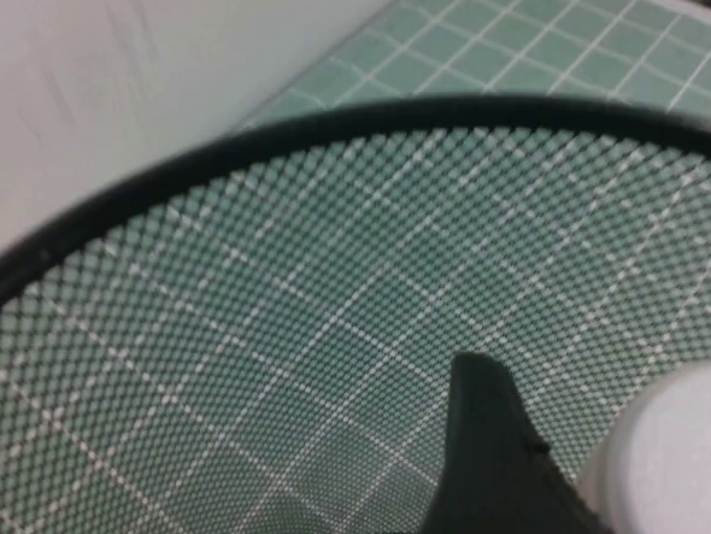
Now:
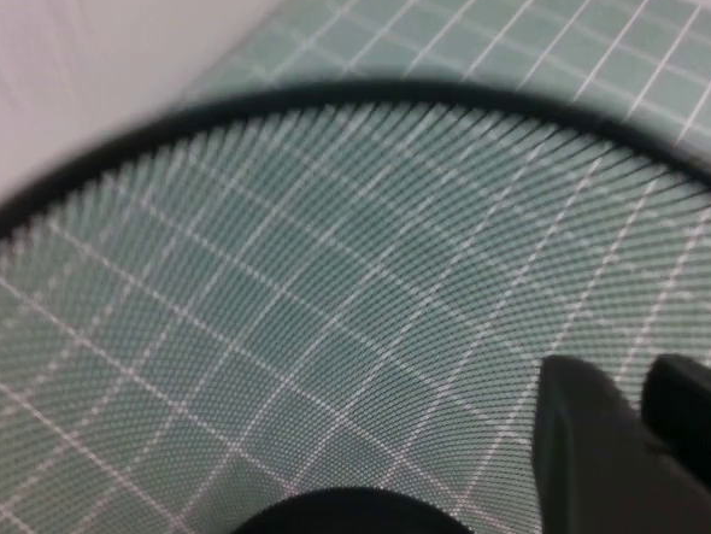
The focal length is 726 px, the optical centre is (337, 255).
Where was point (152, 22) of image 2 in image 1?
[215, 47]
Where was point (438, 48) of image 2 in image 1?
[502, 84]
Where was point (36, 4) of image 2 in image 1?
[103, 23]
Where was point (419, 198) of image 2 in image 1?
[484, 232]
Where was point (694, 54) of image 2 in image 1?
out of view
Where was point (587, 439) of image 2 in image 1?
on the gripper
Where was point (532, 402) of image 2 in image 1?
on the gripper
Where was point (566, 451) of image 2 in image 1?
on the gripper
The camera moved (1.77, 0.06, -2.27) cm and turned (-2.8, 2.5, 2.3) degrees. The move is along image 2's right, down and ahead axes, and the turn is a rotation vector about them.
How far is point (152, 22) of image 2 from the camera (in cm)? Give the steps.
Match in image 1: (215, 47)
Lens distortion: small
Without the rotation = (215, 47) rotated by (2.8, -2.5, -2.3) degrees = (171, 12)
Shift in x = 171 - 152 = 19 px
Pixels from centre = 171 - 337 = -166 px
Depth = (focal length * move right - pixels from centre * move ahead) / shift = (726 * 1.77 - (-166) * (-2.27)) / 19 = (1285.02 - 376.82) / 19 = 908.2 / 19 = 47.8 cm
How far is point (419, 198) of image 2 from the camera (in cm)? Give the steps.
Match in image 1: (484, 232)
Lens distortion: small
Without the rotation = (484, 232) rotated by (2.8, -2.5, -2.3) degrees = (450, 191)
Shift in x = 450 - 419 = 31 px
Pixels from centre = 450 - 337 = 113 px
Depth = (focal length * move right - pixels from centre * move ahead) / shift = (726 * 1.77 - 113 * (-2.27)) / 31 = (1285.02 - (-256.51)) / 31 = 1541.53 / 31 = 49.7 cm
